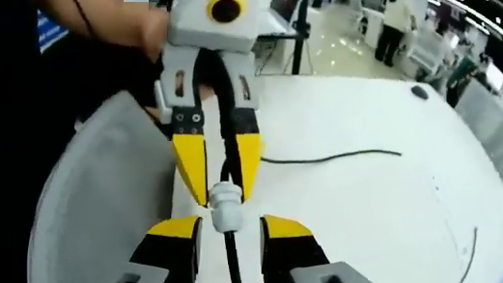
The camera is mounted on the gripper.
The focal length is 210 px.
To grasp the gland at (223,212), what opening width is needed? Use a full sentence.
The estimated width of the gland at (223,212) is 2.0 centimeters.
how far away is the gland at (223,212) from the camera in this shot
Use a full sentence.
Relative to the camera, the gland at (223,212) sits at a depth of 10.9 centimeters.
